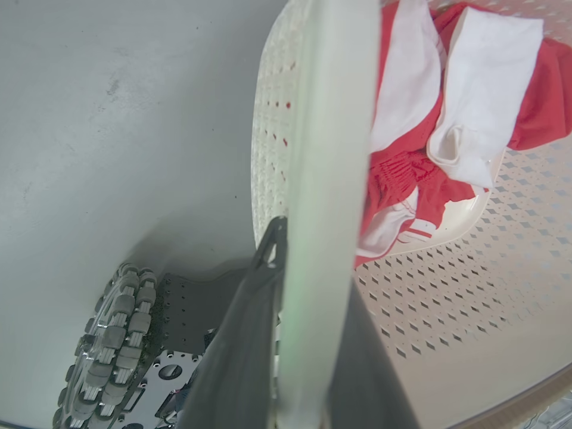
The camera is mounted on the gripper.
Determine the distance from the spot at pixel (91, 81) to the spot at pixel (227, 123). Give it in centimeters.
10.8 cm
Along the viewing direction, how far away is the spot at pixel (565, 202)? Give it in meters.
0.236 m
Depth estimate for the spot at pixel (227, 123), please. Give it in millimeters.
268 mm
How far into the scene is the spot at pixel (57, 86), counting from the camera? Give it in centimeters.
22.9 cm
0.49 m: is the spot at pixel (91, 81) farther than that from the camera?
no
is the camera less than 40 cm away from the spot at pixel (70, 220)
yes
